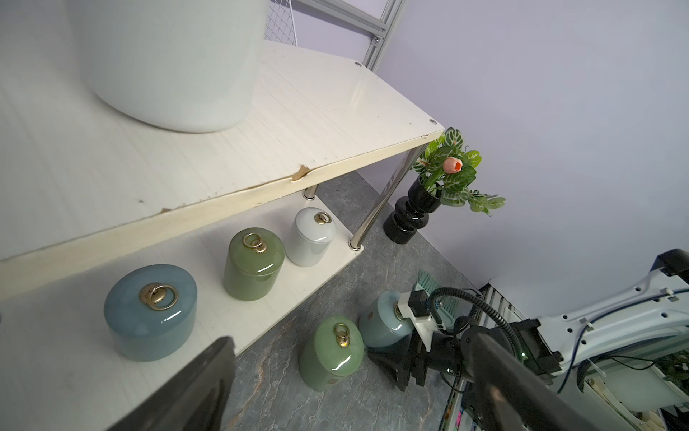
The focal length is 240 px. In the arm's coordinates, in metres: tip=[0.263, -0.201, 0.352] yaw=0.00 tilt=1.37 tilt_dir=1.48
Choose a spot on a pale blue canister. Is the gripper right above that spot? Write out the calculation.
Pale blue canister: pixel (149, 310)
Spot straight below the gripper: (347, 349)
Error right in the image ≈ -0.129 m
Error up in the image ≈ 0.083 m
Image right, in the arm's axes = (cos(yaw), sin(yaw)) = (cos(0.00), sin(0.00)) = (1.000, 0.000)
Image up, in the arm's axes = (-sin(yaw), cos(yaw)) = (0.000, 1.000)
Move = error right × image right + error up × image up = -0.129 × (1.000, 0.000) + 0.083 × (0.000, 1.000) = (-0.129, 0.083) m
Goal = tip + move = (0.263, -0.201) + (-0.129, 0.083) = (0.134, -0.118) m
Length of the move = √((-0.129)² + 0.083²) = 0.153 m
Lined up (within 0.02 m)? 0.153 ≥ 0.02, so no
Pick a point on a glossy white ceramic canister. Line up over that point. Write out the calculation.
Glossy white ceramic canister: pixel (168, 57)
Spot straight below the gripper: (347, 349)
Error right in the image ≈ -0.099 m
Error up in the image ≈ 0.070 m
Image right, in the arm's axes = (cos(yaw), sin(yaw)) = (cos(0.00), sin(0.00)) = (1.000, 0.000)
Image up, in the arm's axes = (-sin(yaw), cos(yaw)) = (0.000, 1.000)
Move = error right × image right + error up × image up = -0.099 × (1.000, 0.000) + 0.070 × (0.000, 1.000) = (-0.099, 0.070) m
Goal = tip + move = (0.263, -0.201) + (-0.099, 0.070) = (0.164, -0.131) m
Length of the move = √((-0.099)² + 0.070²) = 0.121 m
Already lined up (within 0.02 m)? 0.121 ≥ 0.02, so no
